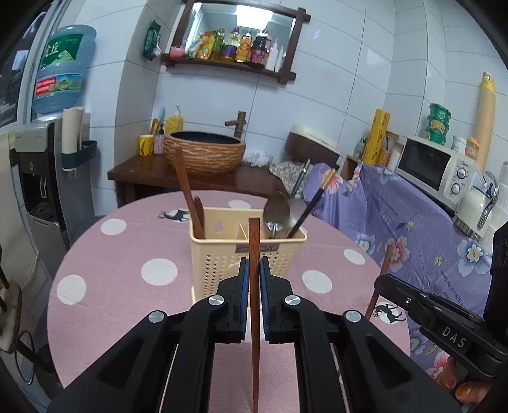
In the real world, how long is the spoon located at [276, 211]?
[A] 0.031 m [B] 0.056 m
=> B
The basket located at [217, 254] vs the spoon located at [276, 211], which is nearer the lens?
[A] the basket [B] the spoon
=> A
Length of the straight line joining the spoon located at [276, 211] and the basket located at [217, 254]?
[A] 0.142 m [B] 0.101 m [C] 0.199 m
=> B
